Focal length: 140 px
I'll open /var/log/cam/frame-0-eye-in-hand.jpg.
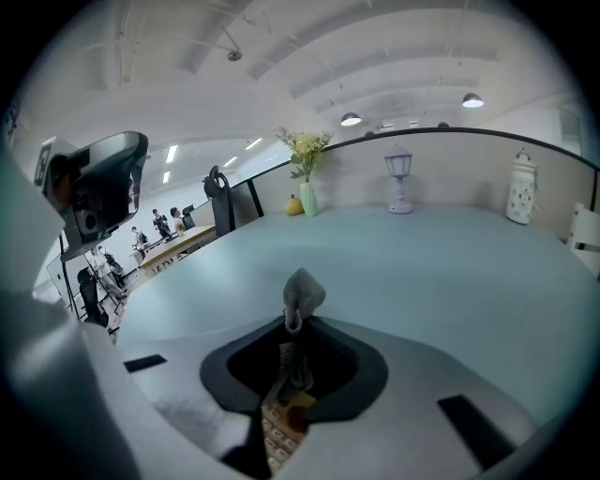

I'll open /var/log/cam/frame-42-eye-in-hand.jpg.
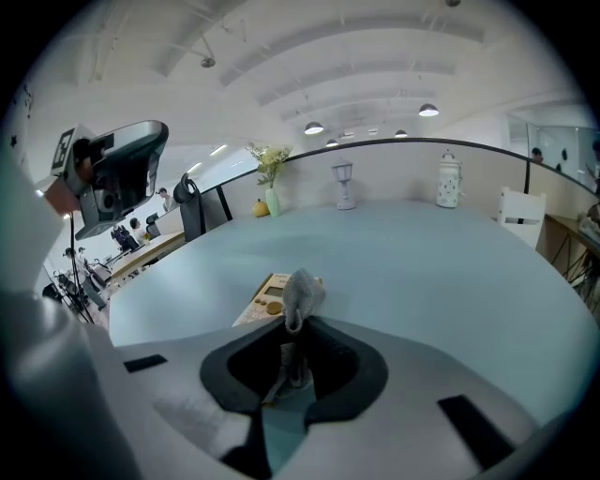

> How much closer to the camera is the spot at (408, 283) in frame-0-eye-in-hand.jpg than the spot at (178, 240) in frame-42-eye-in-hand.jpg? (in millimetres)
774 millimeters
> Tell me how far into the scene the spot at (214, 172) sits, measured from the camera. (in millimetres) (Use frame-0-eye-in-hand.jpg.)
674 millimeters
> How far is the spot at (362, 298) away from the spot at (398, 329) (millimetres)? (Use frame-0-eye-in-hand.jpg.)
53 millimeters
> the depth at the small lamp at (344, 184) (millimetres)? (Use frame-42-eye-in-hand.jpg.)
457 millimeters
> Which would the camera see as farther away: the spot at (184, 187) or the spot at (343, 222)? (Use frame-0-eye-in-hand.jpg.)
the spot at (184, 187)
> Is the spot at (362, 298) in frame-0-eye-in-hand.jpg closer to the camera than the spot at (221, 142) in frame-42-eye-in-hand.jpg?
yep
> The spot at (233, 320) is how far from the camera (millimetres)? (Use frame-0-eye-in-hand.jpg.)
162 millimeters
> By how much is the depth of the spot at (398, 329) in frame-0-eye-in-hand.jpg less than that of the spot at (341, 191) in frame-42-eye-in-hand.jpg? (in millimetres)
376 millimeters
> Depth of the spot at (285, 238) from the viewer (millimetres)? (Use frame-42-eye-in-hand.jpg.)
355 millimeters
